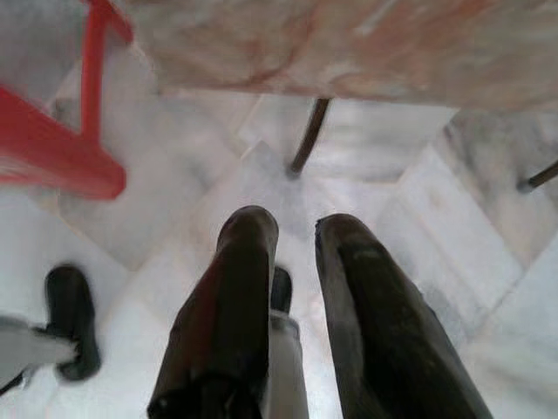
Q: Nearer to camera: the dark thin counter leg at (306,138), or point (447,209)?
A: dark thin counter leg at (306,138)
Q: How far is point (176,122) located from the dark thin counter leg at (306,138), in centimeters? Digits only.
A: 24
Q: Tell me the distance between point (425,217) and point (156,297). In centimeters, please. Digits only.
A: 51
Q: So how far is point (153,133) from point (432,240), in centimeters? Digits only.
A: 55
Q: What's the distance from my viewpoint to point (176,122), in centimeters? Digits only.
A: 62
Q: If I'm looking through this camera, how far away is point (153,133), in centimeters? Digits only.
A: 62
